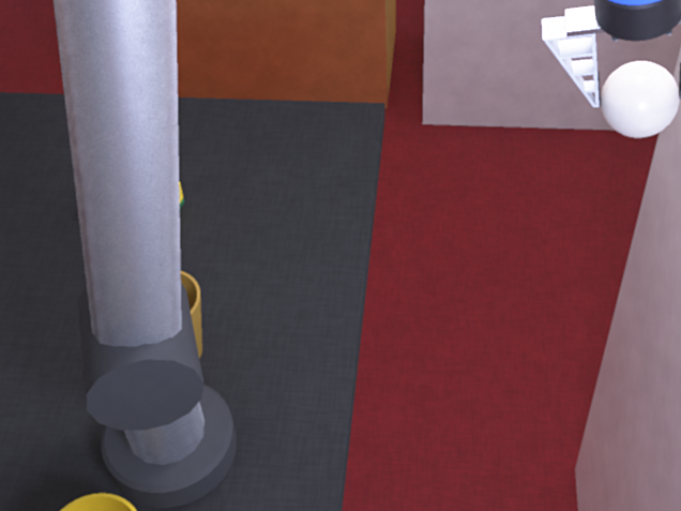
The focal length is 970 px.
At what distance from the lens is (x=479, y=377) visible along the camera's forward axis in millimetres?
2015

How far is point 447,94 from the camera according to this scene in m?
2.474

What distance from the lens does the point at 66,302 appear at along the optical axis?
40.75 inches

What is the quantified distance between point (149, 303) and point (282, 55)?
6.185ft

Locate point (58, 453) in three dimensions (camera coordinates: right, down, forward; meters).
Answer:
(-0.263, 0.185, 0.912)

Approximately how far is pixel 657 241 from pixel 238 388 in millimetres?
589

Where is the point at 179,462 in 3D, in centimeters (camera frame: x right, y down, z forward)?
(-14.2, 18.2, 85.9)

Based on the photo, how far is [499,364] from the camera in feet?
6.672

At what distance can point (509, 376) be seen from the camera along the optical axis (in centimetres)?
201.3

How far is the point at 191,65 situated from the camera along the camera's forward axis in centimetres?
256.3

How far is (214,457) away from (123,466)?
80 millimetres

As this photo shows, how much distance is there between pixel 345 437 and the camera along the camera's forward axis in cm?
90.9

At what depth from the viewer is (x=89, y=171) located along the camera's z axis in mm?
617

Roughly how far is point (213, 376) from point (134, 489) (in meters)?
0.150
